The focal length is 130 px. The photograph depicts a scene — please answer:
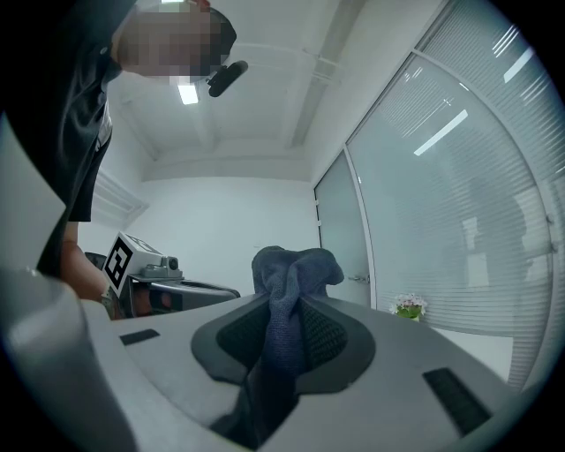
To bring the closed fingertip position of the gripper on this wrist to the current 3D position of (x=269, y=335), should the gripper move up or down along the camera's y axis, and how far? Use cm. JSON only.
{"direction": "down", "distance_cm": 3.8}

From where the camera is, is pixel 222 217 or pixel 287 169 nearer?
pixel 222 217

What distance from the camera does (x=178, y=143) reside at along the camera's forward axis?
194.8 centimetres

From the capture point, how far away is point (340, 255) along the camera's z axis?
139.9 centimetres

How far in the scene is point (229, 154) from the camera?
213.5cm

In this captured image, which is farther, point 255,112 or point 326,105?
point 255,112

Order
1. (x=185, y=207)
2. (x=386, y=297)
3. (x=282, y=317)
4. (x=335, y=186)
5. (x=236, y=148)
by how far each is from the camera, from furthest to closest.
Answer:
(x=236, y=148), (x=185, y=207), (x=335, y=186), (x=386, y=297), (x=282, y=317)

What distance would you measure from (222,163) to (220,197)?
2.303 ft

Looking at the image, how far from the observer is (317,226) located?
76.24 inches

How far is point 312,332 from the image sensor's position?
80mm

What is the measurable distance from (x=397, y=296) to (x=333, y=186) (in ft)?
4.249

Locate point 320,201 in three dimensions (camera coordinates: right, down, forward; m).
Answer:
(0.538, -0.353, 1.916)

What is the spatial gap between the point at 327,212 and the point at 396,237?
3.287ft

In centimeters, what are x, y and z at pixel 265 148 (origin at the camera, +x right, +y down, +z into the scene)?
(-34.2, -143.7, 228.0)

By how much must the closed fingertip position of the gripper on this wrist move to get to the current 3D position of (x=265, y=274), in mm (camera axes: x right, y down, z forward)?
(-9, -9, 8)

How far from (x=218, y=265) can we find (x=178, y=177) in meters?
1.691

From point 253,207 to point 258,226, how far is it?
0.283 metres

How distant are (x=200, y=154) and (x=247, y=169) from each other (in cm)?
99.6

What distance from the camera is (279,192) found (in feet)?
6.587

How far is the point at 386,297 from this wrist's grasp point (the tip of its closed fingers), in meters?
1.096

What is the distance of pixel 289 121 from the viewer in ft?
6.174

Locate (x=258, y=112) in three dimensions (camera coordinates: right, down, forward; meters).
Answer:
(-0.419, -1.872, 1.800)

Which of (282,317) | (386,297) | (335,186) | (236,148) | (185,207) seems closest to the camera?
(282,317)

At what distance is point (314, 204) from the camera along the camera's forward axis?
2.031 m

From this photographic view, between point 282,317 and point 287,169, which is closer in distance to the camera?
point 282,317

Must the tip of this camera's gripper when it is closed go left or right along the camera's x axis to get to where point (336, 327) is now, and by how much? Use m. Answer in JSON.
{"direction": "right", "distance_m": 0.035}

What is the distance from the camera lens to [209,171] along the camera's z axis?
199.3cm
